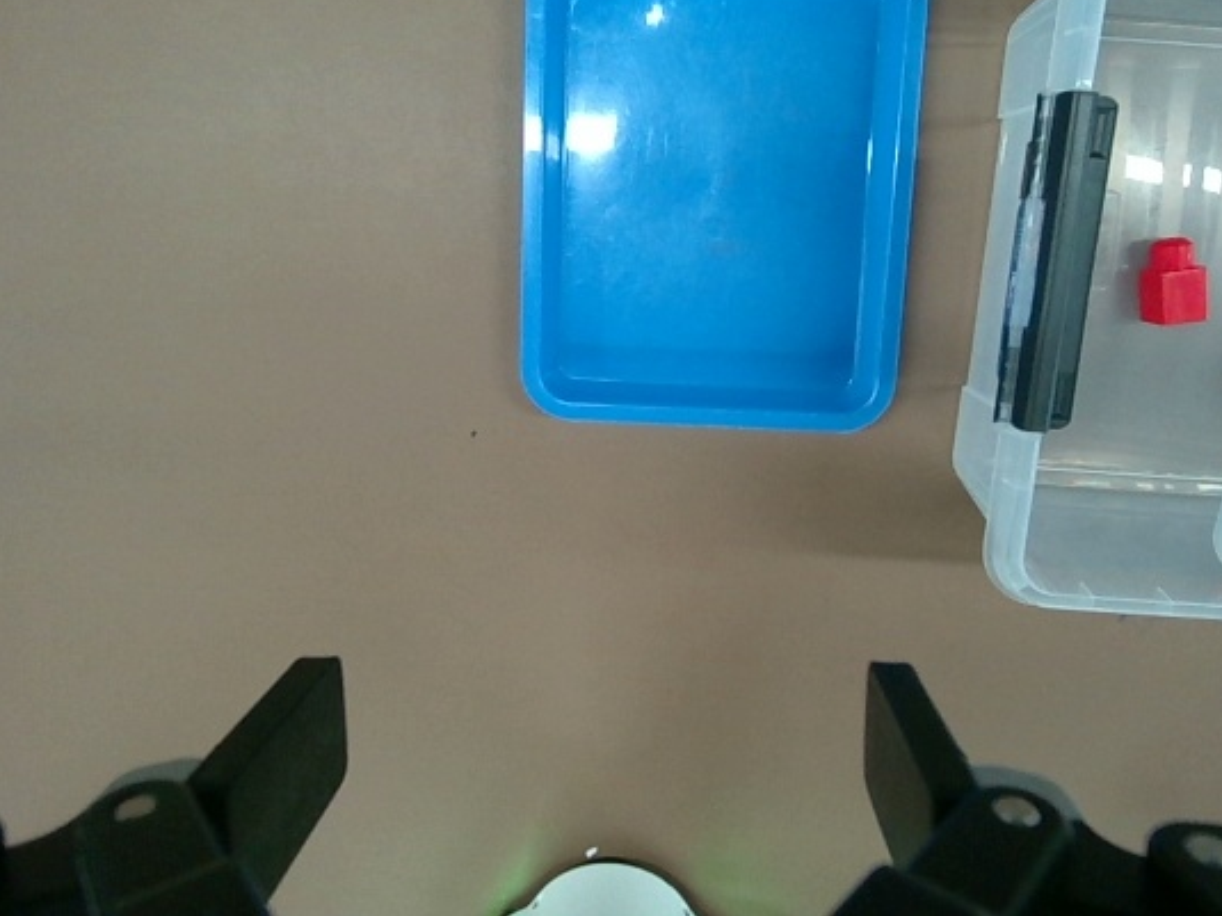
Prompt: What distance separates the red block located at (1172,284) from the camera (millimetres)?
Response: 597 mm

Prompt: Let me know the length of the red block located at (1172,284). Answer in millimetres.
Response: 58 mm

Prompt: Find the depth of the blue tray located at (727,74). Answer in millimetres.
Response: 612 mm

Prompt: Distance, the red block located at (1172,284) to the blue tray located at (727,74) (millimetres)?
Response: 336 mm

